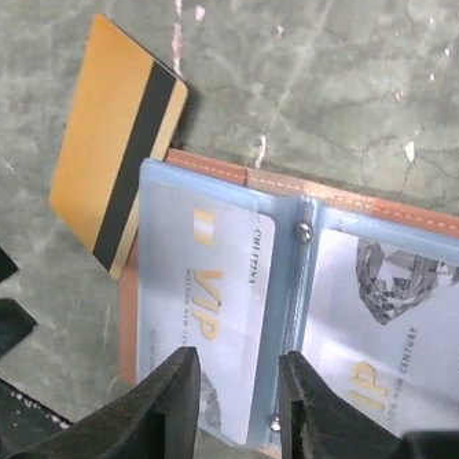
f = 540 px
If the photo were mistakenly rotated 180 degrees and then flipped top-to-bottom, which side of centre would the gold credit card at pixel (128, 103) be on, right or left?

right

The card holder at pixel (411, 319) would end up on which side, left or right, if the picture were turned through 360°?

right

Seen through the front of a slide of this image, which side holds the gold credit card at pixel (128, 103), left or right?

left

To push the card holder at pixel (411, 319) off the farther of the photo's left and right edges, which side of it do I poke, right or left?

right

